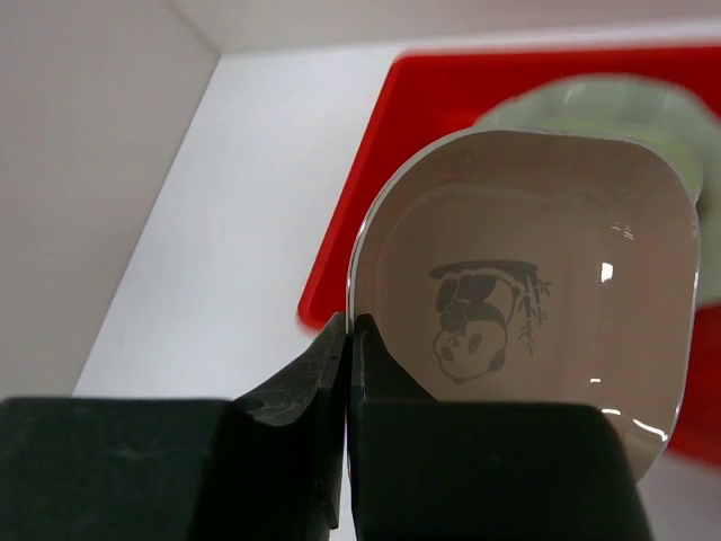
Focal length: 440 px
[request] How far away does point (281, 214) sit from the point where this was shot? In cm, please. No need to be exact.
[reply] about 54 centimetres
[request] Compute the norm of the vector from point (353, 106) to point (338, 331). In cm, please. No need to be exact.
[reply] about 48 centimetres
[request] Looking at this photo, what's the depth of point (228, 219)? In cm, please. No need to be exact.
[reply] about 58 centimetres
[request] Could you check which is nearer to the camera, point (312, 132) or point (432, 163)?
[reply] point (432, 163)
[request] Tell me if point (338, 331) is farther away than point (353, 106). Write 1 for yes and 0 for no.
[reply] 0
